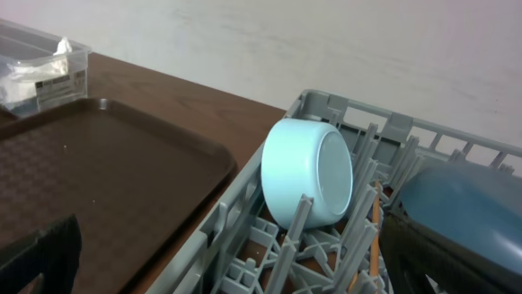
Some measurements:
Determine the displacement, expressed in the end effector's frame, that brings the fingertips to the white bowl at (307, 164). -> right: 6.6 cm, then down: 6.4 cm, then forward: 15.1 cm
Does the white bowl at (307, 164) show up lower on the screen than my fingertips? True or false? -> false
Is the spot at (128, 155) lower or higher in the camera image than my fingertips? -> higher
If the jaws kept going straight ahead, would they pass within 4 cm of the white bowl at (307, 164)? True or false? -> false
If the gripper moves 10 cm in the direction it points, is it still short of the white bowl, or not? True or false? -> true
